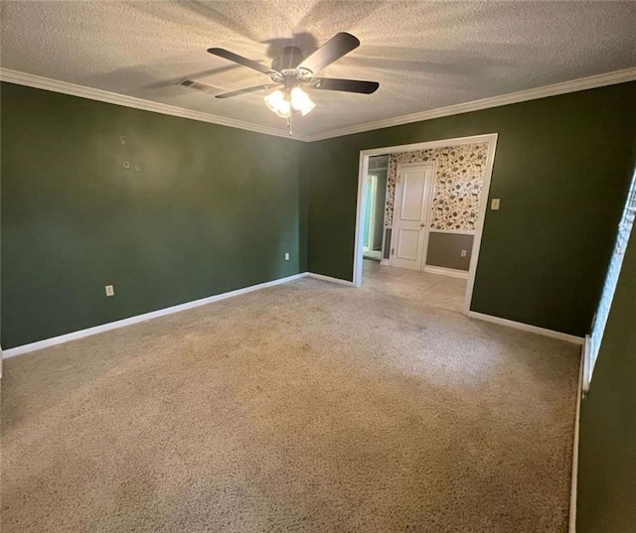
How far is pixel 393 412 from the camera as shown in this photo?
1873 millimetres

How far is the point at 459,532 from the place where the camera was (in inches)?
47.2

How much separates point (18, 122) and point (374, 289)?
169 inches

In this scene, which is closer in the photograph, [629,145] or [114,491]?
[114,491]

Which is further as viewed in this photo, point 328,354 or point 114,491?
point 328,354

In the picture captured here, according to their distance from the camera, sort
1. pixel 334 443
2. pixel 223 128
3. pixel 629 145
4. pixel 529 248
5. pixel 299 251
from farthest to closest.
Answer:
pixel 299 251, pixel 223 128, pixel 529 248, pixel 629 145, pixel 334 443

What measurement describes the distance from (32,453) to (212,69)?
2764 mm

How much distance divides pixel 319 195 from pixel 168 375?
3.45 m

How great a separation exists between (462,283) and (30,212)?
5654 millimetres

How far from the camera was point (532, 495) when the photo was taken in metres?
1.36

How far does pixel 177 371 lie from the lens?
2279 mm

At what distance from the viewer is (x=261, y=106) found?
3096 mm

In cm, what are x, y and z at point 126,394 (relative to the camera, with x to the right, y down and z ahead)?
(-137, 92, 201)

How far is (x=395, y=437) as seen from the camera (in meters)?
1.68

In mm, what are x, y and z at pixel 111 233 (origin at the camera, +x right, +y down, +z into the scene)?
(-2141, -341, 2926)

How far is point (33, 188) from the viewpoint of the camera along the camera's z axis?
2455mm

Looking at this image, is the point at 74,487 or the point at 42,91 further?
the point at 42,91

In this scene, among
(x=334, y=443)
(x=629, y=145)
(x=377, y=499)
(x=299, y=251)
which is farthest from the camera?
(x=299, y=251)

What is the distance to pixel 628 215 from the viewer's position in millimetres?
2059

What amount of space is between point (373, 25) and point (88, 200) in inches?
114

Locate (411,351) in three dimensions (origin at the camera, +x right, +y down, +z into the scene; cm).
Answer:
(87, 80, 262)

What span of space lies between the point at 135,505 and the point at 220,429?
1.65 feet

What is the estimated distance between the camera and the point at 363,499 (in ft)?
4.36
